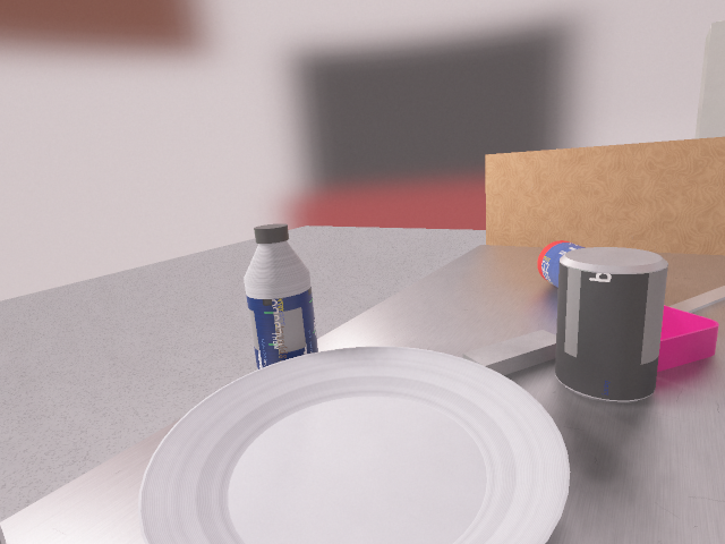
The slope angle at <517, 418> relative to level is 32 deg.
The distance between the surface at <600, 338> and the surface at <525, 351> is 8.3 cm.
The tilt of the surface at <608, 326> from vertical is 0 deg.
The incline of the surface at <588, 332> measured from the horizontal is 90 deg.
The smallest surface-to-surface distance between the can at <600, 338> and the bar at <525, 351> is 1.5 cm.
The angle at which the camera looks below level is 14 deg.
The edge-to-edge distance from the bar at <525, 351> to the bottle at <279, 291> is 13.8 cm.
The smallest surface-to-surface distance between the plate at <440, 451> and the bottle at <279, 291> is 0.9 cm.
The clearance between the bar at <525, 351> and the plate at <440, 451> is 3.5 cm.
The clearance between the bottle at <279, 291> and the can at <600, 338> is 21.4 cm.
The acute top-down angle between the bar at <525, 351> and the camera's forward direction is 67 deg.
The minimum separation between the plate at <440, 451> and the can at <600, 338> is 6.7 cm.
